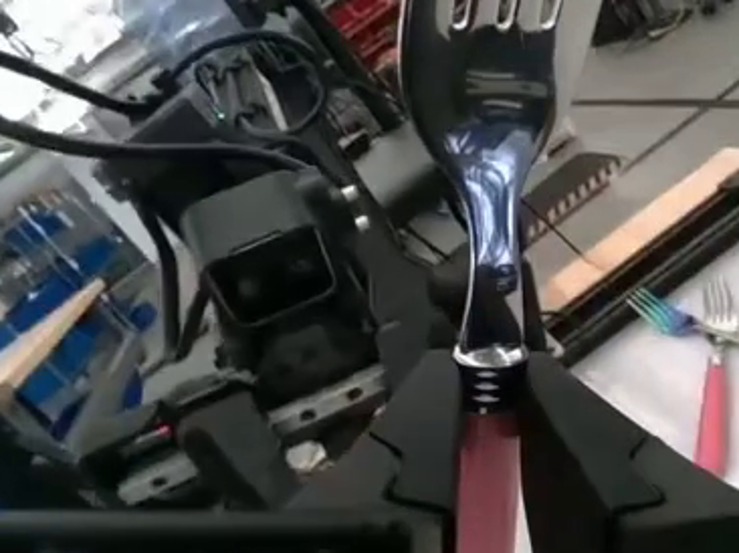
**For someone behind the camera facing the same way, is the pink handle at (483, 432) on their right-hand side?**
yes

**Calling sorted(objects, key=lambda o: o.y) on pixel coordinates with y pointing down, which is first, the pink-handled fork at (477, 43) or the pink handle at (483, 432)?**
the pink-handled fork

